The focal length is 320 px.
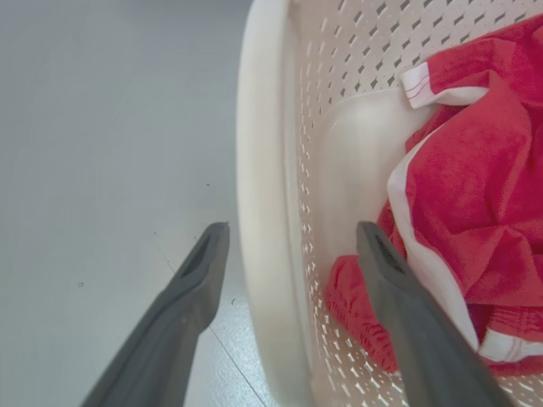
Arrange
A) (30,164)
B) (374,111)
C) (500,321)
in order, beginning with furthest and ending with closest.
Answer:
(30,164) → (374,111) → (500,321)

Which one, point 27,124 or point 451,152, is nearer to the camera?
point 451,152

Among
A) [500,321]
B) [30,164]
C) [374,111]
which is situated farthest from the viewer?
[30,164]

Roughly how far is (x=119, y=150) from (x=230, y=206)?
0.325 ft

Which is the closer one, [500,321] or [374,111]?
[500,321]

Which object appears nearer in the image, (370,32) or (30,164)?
(370,32)

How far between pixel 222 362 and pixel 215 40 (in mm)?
251

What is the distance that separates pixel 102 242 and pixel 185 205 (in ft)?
0.227

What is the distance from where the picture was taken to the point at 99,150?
10.40 inches

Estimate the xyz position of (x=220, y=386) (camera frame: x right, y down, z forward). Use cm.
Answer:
(-3.8, 13.5, 23.7)

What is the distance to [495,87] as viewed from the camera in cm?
15.7

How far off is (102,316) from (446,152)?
0.259 metres

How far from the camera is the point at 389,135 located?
0.197 meters

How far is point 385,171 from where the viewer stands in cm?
19.5

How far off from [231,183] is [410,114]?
136 mm

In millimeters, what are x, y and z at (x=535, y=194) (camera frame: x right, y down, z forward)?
(133, -5, 150)

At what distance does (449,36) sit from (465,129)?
67 millimetres

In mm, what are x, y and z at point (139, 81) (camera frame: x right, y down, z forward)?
(-105, -98, 267)

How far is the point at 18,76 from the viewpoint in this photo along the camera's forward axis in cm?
27.6

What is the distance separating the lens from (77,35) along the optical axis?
0.275 m

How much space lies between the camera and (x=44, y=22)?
27.9 centimetres

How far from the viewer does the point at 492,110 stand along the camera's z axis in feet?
0.484

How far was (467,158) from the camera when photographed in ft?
0.471
